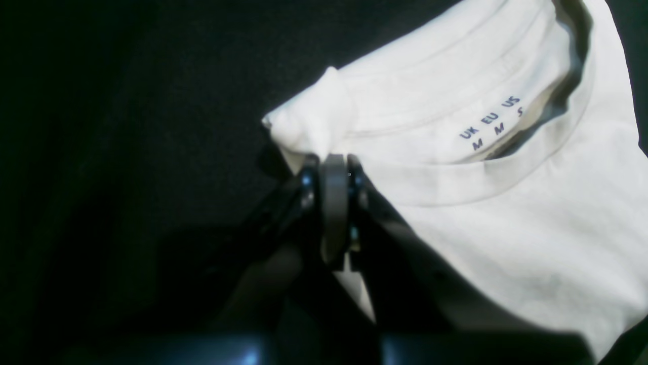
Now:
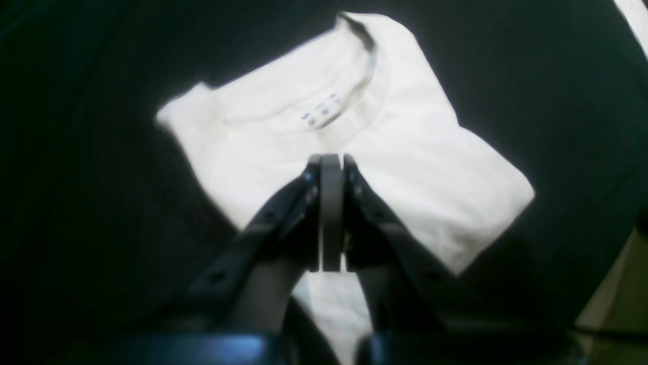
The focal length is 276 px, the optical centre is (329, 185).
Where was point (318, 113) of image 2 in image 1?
[489, 130]
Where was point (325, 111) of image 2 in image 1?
[499, 127]
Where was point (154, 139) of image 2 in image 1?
[249, 152]
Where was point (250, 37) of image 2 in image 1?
out of view
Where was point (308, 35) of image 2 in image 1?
out of view
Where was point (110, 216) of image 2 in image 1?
[193, 265]
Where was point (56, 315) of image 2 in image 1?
out of view
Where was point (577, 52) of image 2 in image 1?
out of view
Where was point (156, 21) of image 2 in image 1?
out of view
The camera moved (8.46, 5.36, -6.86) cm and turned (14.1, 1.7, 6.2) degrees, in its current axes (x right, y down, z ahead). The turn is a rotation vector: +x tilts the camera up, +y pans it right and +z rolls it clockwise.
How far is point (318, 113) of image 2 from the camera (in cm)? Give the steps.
Same point in image 1: (489, 130)
Lens distortion: small
Without the rotation = (489, 130) rotated by (-14.1, -1.7, -6.2) degrees = (471, 183)
Shift in x = 471 - 318 = 153 px
Pixels from centre = 471 - 329 = 142 px
Depth = (focal length * move right - pixels from centre * move ahead) / shift = (276 * 8.46 - 142 * (-6.86)) / 153 = (2334.96 - (-974.12)) / 153 = 3309.08 / 153 = 21.6 cm
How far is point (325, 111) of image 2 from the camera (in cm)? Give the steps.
Same point in image 1: (499, 127)
Lens distortion: small
Without the rotation = (499, 127) rotated by (-14.1, -1.7, -6.2) degrees = (480, 179)
Shift in x = 480 - 325 = 155 px
Pixels from centre = 480 - 329 = 151 px
Depth = (focal length * move right - pixels from centre * move ahead) / shift = (276 * 8.46 - 151 * (-6.86)) / 155 = (2334.96 - (-1035.86)) / 155 = 3370.82 / 155 = 21.7 cm
